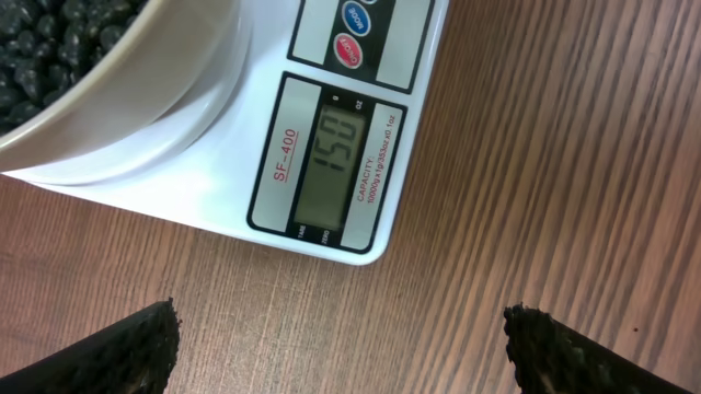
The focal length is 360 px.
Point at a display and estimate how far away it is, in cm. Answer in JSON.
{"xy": [340, 135], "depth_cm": 15.3}
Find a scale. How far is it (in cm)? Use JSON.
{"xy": [268, 163], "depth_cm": 15.1}
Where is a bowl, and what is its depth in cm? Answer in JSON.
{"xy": [151, 66], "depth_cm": 8.0}
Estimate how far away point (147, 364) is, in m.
0.08
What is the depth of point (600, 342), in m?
0.17
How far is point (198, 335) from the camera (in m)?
0.17
